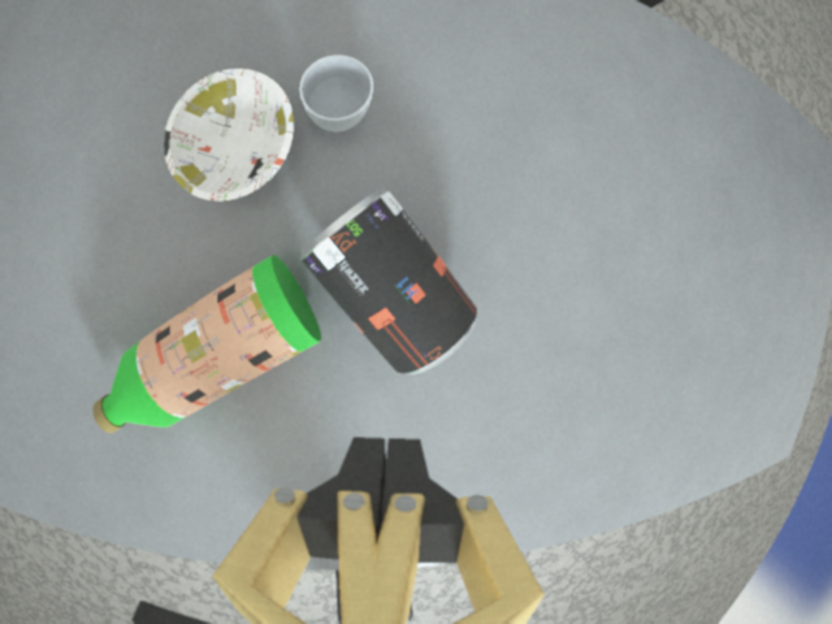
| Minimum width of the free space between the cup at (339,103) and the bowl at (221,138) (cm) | 0.8 cm |
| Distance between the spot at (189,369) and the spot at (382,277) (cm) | 14.0 cm |
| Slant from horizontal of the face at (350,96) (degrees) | 0 degrees |
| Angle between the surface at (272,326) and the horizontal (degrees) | 9 degrees |
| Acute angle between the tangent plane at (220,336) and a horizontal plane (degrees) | 11 degrees |
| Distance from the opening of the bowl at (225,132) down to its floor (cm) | 3.5 cm |
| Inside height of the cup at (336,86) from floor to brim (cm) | 3.4 cm |
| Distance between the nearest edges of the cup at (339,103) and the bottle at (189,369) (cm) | 9.7 cm |
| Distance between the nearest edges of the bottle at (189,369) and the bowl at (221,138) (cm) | 4.5 cm |
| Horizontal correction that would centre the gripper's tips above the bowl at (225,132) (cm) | 16.2 cm |
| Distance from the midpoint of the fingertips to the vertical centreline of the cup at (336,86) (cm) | 16.2 cm |
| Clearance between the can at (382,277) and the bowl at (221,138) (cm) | 5.2 cm |
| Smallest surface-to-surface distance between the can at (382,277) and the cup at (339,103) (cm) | 5.3 cm |
